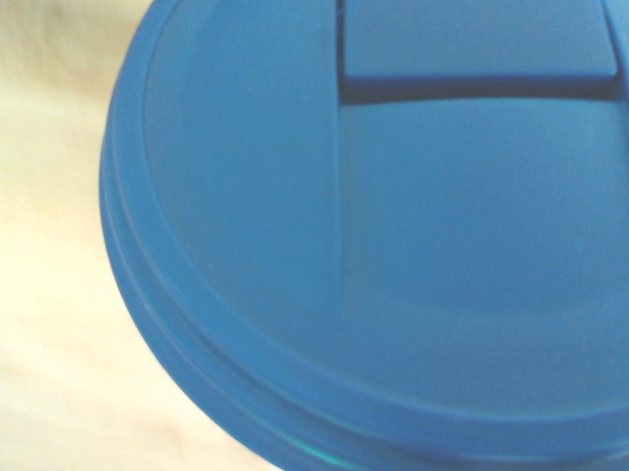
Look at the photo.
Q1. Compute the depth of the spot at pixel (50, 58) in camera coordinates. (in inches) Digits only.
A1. 13.8

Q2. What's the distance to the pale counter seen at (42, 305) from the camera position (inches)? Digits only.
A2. 13.2

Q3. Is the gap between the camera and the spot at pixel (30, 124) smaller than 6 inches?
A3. nope

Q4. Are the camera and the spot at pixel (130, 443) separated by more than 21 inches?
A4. nope

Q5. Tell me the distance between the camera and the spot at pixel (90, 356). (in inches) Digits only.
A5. 13.2

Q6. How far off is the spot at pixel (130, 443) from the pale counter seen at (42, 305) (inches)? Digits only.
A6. 3.3

